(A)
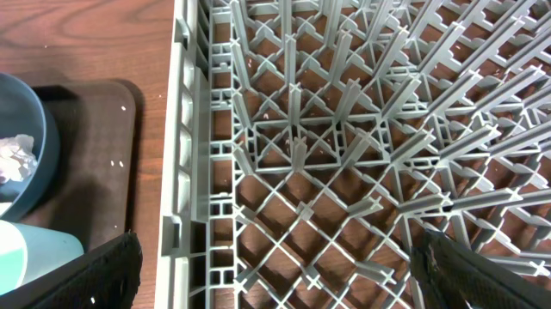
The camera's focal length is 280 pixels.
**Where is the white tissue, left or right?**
left

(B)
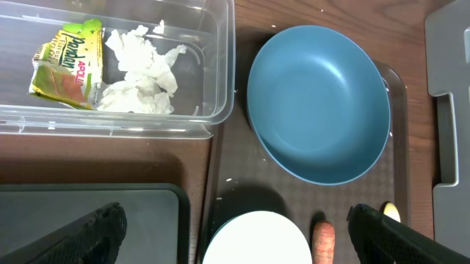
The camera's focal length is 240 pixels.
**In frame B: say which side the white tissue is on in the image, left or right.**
left

